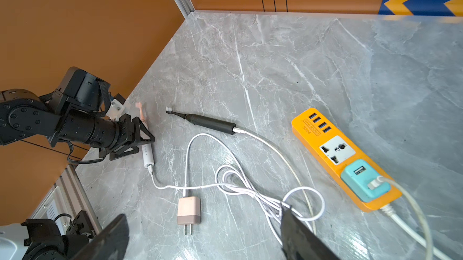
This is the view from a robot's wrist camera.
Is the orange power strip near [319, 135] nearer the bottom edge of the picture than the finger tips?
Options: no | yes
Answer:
no
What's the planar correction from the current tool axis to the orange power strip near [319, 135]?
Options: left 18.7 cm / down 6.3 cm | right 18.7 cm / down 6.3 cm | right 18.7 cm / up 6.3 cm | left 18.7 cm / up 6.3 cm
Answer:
right 18.7 cm / down 6.3 cm
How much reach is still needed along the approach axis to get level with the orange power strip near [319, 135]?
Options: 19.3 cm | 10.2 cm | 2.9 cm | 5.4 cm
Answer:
19.3 cm
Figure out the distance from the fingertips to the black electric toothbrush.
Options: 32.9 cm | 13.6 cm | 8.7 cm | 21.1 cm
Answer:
32.9 cm
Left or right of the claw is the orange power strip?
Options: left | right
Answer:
right
